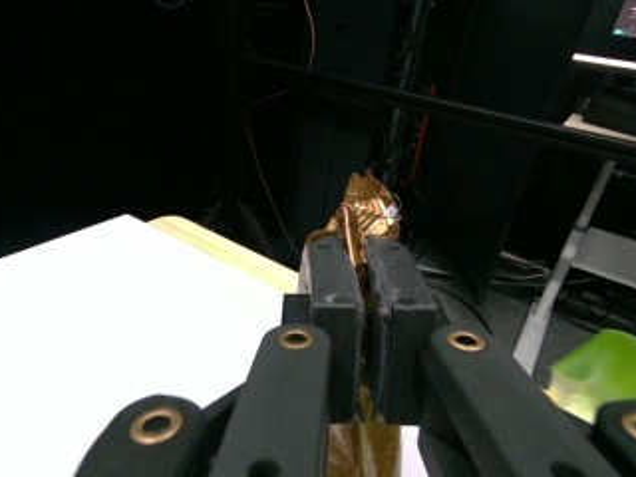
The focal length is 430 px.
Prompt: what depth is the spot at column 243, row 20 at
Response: Approx. 42 inches

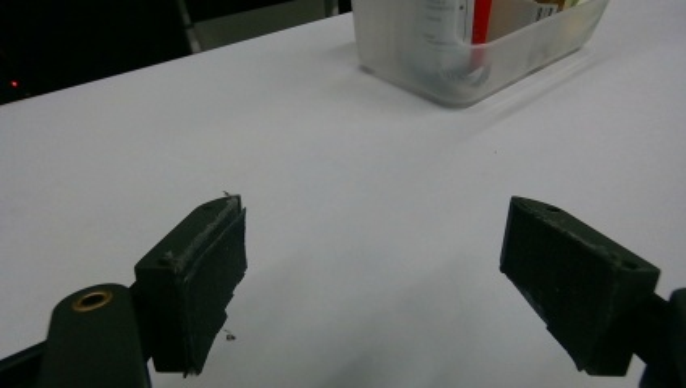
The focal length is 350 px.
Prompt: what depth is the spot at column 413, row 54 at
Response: Approx. 11 inches

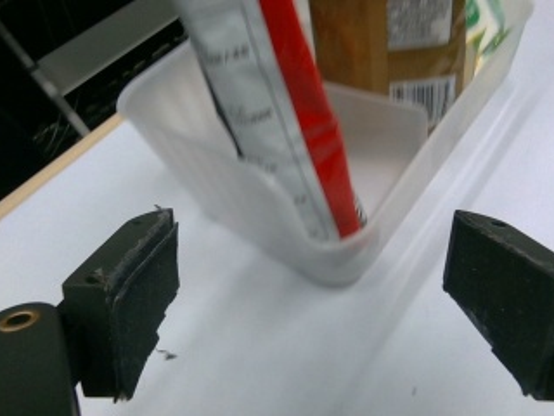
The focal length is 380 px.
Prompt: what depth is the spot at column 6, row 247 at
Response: Approx. 11 inches

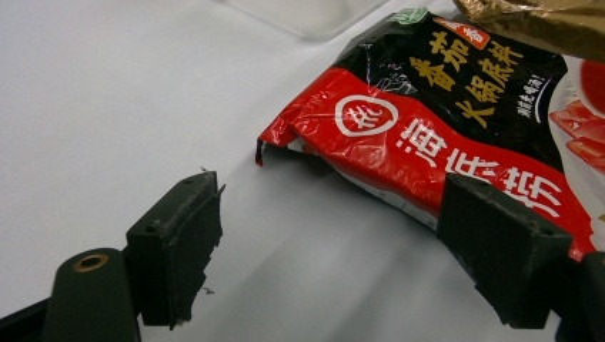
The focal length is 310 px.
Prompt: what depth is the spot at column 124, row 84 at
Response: Approx. 8 inches

